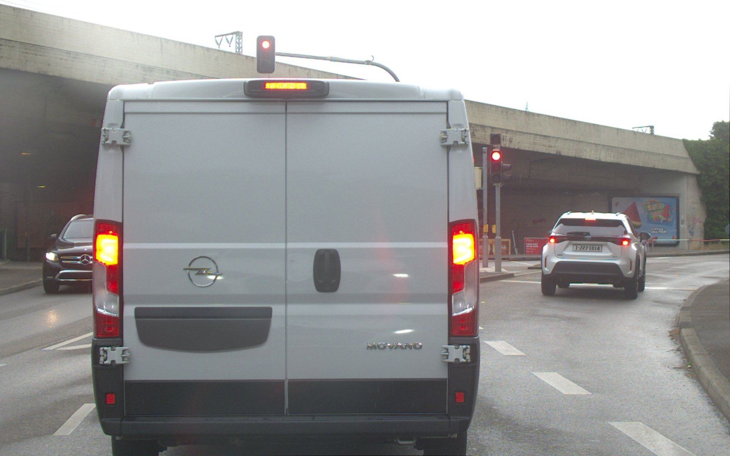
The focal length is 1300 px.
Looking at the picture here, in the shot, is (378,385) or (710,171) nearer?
(378,385)

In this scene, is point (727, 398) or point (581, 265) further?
point (581, 265)

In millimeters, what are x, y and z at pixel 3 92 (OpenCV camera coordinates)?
(-10746, -3909, 39010)

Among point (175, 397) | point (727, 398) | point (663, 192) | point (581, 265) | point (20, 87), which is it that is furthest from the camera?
point (663, 192)

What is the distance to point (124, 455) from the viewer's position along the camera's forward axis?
268 inches

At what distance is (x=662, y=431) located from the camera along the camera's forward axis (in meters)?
9.30

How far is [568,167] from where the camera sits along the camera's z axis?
6533cm

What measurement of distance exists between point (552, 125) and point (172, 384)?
53.4 m

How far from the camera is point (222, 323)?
660 cm

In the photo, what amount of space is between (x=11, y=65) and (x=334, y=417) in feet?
104

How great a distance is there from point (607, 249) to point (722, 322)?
21.0ft

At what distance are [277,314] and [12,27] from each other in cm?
3142

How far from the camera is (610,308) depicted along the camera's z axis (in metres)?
21.3

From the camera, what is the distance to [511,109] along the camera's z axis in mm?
56268

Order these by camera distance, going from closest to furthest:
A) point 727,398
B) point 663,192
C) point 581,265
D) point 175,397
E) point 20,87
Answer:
point 175,397 → point 727,398 → point 581,265 → point 20,87 → point 663,192

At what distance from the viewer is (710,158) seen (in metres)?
71.8

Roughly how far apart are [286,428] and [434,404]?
0.76 m

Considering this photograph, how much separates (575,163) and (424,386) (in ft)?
197

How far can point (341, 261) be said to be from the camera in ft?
21.8

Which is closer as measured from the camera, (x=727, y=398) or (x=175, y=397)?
(x=175, y=397)

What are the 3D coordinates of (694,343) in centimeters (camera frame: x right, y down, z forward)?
(377, 136, 1480)

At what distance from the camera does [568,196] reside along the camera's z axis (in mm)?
72121

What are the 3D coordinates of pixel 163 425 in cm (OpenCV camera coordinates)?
(-101, 101, 659)
